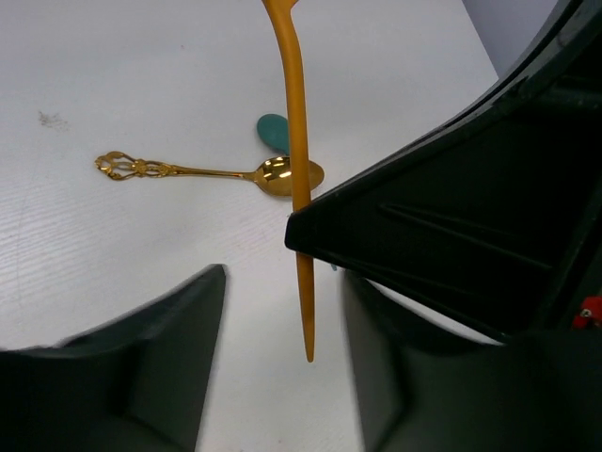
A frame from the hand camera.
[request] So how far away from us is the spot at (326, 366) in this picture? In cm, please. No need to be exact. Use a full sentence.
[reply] The estimated depth of the spot at (326, 366) from the camera is 36 centimetres.
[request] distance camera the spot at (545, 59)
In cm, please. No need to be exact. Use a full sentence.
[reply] Measured from the camera, the spot at (545, 59) is 8 centimetres away.
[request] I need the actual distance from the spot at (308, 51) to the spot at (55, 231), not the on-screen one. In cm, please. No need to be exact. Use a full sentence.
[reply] The straight-line distance between the spot at (308, 51) and the spot at (55, 231) is 32 centimetres.
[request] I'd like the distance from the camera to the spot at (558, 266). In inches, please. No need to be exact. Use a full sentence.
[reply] The spot at (558, 266) lies at roughly 3 inches from the camera.
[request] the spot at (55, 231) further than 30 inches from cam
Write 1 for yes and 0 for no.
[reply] 0
